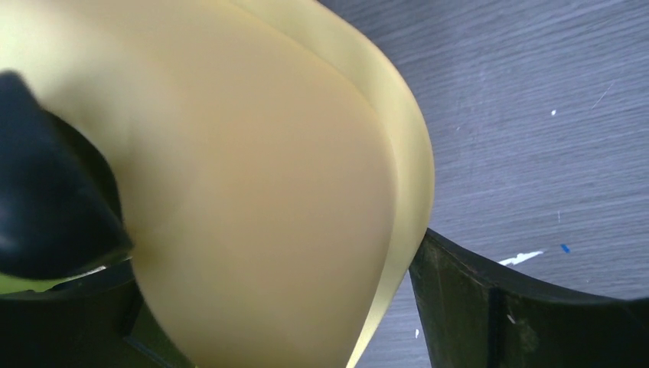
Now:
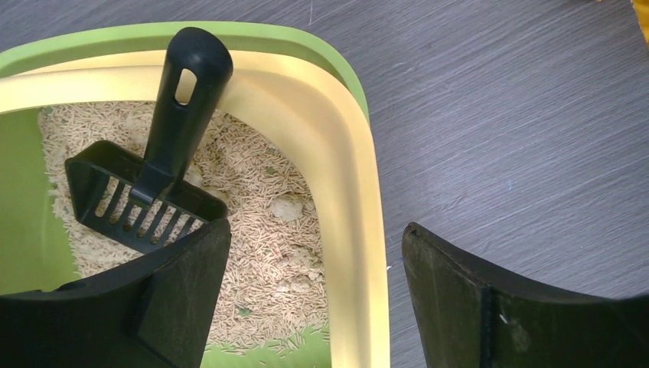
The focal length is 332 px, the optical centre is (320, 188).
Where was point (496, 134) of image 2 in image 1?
out of view
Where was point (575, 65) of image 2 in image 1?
out of view
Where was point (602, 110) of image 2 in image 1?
out of view
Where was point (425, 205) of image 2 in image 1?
[644, 179]
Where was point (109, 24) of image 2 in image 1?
out of view
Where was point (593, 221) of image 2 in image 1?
out of view
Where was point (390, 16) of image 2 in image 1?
out of view
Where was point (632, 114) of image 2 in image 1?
out of view
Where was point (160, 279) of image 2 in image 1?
on the gripper
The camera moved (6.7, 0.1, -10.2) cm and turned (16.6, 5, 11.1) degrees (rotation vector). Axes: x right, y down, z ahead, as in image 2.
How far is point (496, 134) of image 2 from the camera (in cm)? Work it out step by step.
Same point in image 1: out of view, so can't triangulate
Estimated depth ≈ 28.1 cm
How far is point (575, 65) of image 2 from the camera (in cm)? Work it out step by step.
Same point in image 1: out of view, so can't triangulate
Estimated depth ≈ 27.2 cm
